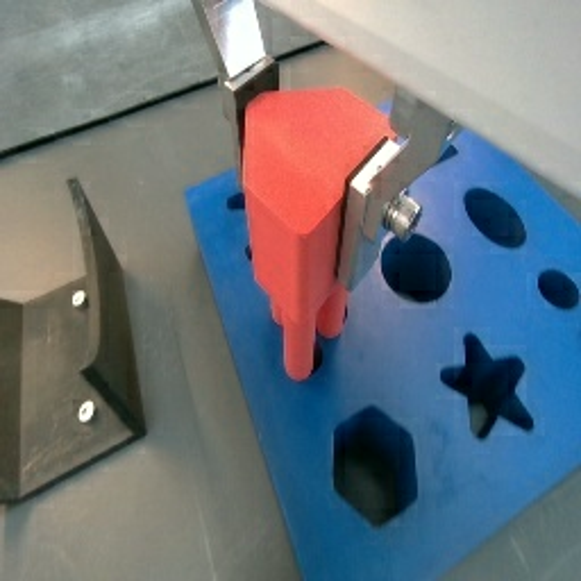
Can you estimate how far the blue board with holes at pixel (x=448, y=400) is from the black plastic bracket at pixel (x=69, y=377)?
24 centimeters.
